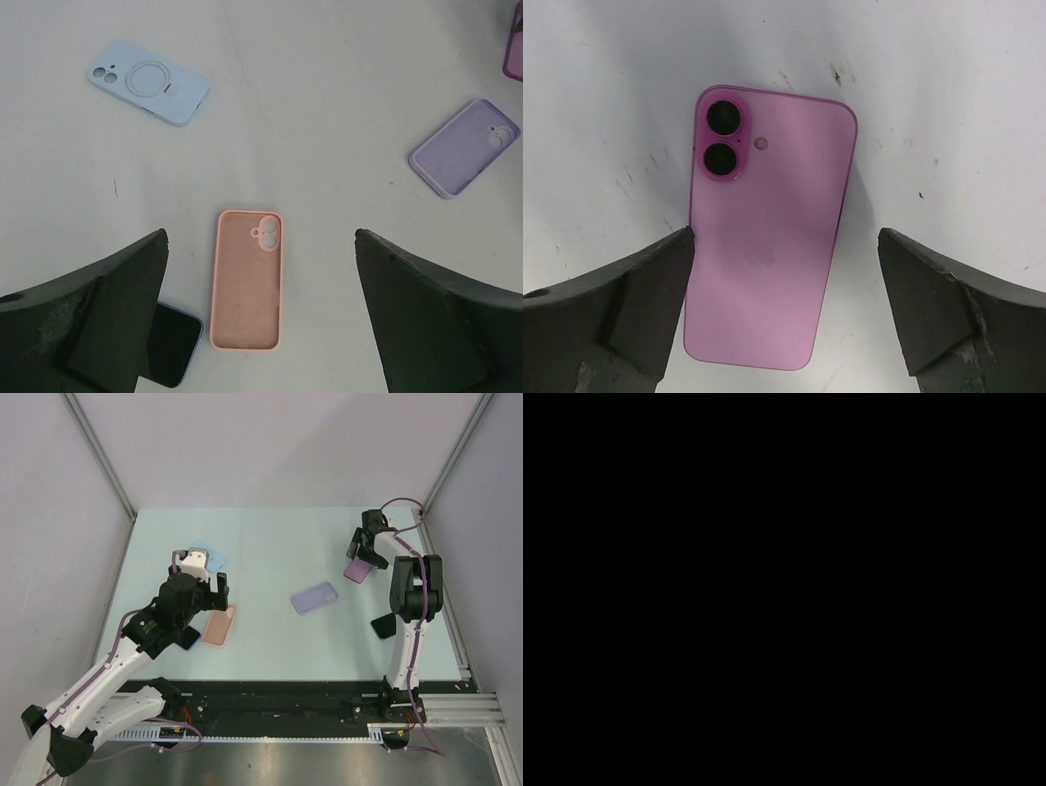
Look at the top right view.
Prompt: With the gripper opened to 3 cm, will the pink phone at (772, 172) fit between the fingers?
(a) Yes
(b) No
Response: b

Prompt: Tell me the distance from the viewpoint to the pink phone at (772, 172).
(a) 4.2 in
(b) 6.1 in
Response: b

